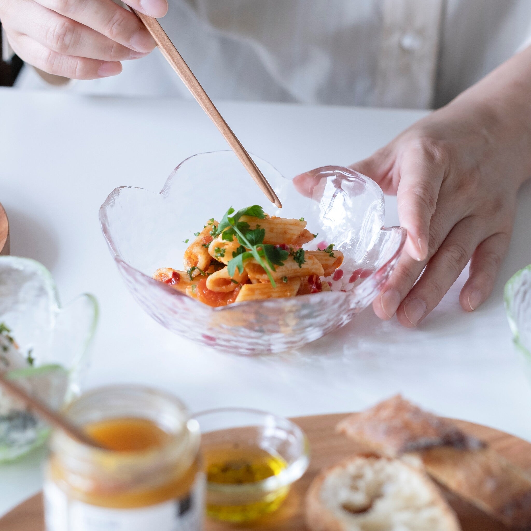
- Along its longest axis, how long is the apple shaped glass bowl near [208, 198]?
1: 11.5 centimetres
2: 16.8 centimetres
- 2: 16.8 centimetres
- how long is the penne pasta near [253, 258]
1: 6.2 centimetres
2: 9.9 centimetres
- 2: 9.9 centimetres
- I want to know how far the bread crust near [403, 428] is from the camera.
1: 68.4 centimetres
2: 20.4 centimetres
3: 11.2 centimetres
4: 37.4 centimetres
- 4: 37.4 centimetres
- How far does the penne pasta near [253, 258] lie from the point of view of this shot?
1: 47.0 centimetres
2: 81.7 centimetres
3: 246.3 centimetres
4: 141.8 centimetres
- 1: 47.0 centimetres
